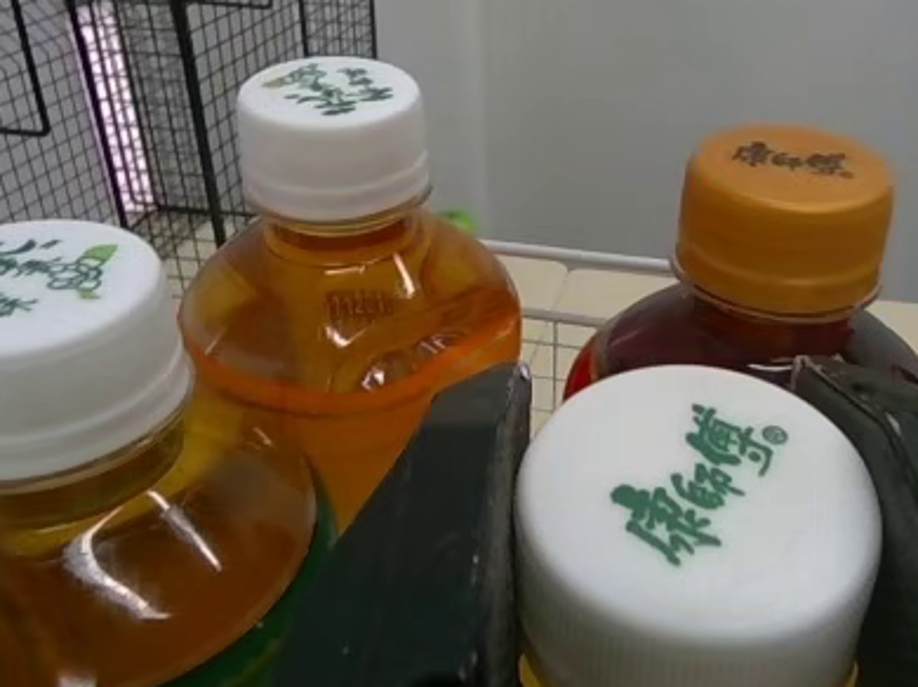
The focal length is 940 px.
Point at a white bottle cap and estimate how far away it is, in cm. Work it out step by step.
Position in the image: (700, 516)
Edges: (519, 571), (874, 571)
Size in the image = 874 - 519 = 355 px
Physical size ~ 2.8 cm
Distance from the camera = focal length * physical size / size in the image = 940 * 2.8 / 355 = 7.4 cm
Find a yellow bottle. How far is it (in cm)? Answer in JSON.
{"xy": [354, 304], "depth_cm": 15.7}
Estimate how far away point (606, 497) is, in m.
0.08
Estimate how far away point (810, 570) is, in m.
0.07
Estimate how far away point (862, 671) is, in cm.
7.8
